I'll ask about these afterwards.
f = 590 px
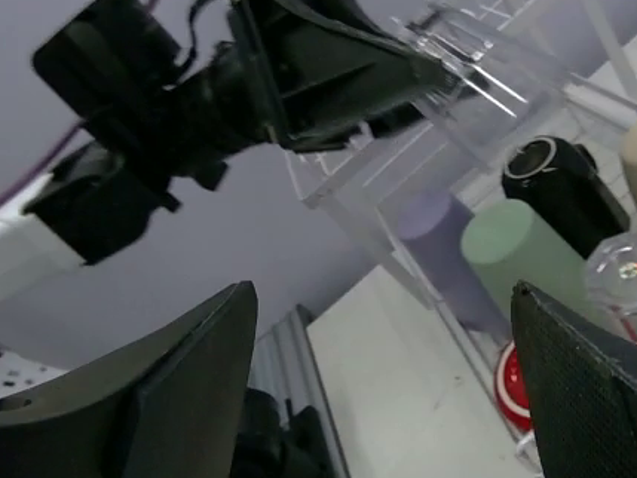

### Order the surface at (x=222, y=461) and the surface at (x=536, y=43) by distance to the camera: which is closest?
surface at (x=222, y=461)

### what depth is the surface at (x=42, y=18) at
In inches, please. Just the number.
25.2

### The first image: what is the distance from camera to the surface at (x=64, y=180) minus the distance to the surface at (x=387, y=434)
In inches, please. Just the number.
-9.2

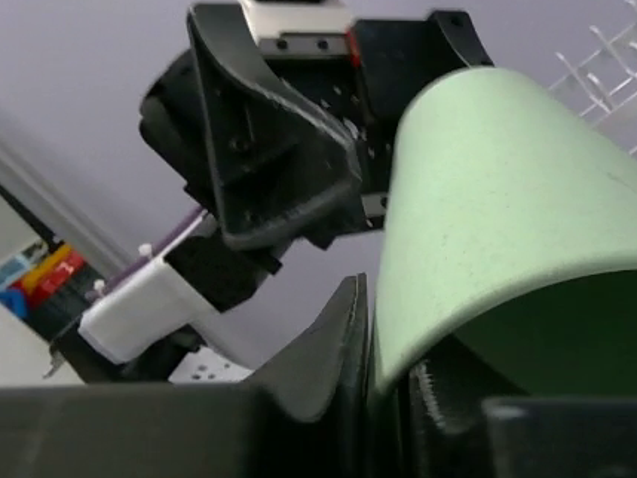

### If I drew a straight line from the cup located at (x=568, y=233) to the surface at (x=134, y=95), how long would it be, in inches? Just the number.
27.3

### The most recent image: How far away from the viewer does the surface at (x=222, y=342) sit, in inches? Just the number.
32.9

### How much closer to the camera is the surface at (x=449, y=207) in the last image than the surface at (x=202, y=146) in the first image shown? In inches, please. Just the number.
9.6

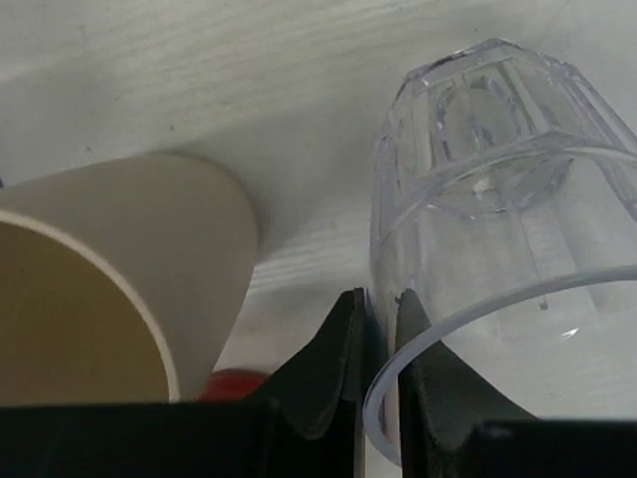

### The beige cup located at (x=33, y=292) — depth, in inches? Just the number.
7.5

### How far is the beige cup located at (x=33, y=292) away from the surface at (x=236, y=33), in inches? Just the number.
4.2

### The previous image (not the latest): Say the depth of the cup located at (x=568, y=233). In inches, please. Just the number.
3.5

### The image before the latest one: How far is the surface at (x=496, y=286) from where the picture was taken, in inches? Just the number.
3.4

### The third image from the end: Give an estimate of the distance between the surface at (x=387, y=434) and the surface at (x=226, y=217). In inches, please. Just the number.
13.6

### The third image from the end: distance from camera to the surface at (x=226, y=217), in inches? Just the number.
30.9

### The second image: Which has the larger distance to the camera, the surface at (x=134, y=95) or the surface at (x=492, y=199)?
surface at (x=134, y=95)

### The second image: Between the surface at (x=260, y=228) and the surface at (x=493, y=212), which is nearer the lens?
surface at (x=493, y=212)

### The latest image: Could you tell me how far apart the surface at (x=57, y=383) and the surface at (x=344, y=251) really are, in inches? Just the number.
4.1

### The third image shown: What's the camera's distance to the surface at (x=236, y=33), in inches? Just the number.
8.1

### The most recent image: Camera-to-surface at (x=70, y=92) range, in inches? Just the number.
8.8

